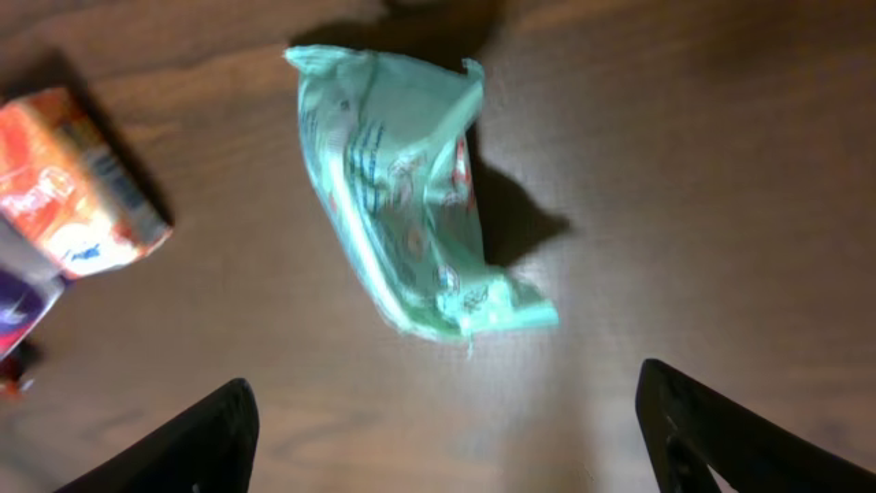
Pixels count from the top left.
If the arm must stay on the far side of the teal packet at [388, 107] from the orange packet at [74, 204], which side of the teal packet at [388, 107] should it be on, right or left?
right
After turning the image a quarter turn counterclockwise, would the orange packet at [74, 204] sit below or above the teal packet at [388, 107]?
below
